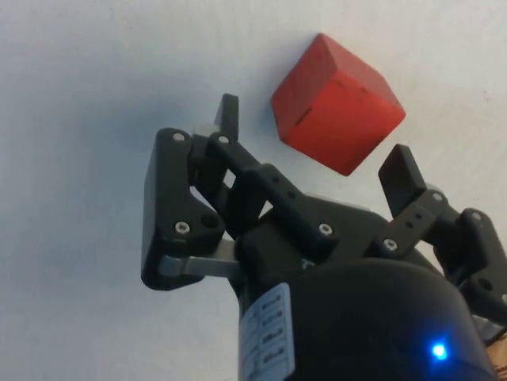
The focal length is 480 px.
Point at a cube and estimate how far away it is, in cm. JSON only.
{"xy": [337, 105], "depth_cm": 24.5}
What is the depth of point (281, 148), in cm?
32.2
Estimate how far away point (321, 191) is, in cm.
34.8
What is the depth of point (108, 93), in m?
0.288
